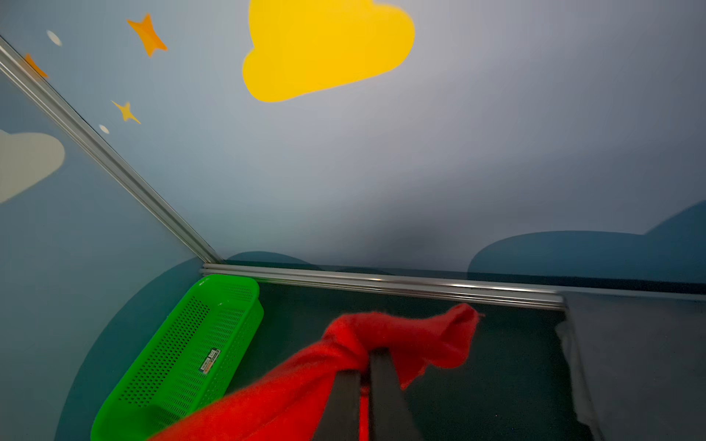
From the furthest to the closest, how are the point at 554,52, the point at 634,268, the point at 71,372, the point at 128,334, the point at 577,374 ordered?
the point at 128,334 → the point at 71,372 → the point at 634,268 → the point at 577,374 → the point at 554,52

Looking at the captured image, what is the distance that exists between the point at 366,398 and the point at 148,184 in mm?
730

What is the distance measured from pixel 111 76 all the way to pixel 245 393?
0.54m

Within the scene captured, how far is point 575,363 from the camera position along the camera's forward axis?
0.37m

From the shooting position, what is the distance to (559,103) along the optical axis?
0.27m

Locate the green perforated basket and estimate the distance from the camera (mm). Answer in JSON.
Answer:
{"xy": [182, 362], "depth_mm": 678}

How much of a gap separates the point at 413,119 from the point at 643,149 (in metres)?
0.25

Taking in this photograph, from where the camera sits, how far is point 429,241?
0.47 metres

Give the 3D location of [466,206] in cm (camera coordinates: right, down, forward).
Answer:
(18.1, -0.8, 39.1)

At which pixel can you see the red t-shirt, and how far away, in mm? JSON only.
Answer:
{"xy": [381, 335], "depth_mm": 85}

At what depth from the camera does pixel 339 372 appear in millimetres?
73

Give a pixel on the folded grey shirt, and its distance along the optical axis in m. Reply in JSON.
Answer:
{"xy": [629, 362], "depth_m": 0.339}

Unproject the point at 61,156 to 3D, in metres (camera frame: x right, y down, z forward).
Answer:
(-0.584, -0.105, 0.496)

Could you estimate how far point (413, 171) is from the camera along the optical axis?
373 millimetres

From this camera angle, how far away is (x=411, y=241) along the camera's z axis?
0.49m

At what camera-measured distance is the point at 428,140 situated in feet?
1.09

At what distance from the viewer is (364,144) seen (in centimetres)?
36.4

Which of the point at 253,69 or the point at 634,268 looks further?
the point at 634,268

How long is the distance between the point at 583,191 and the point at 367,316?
0.39 metres

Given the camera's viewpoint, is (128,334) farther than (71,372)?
Yes
